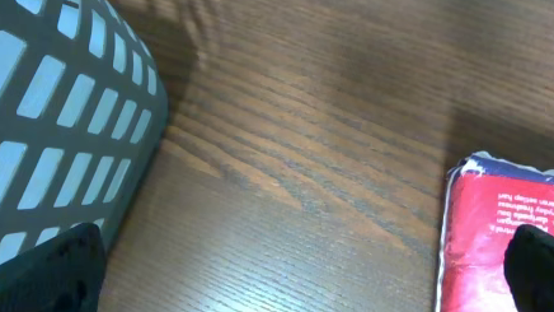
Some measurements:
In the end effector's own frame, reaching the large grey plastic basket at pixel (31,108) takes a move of 10.1 cm to the left, 0.3 cm up and 6.5 cm forward.
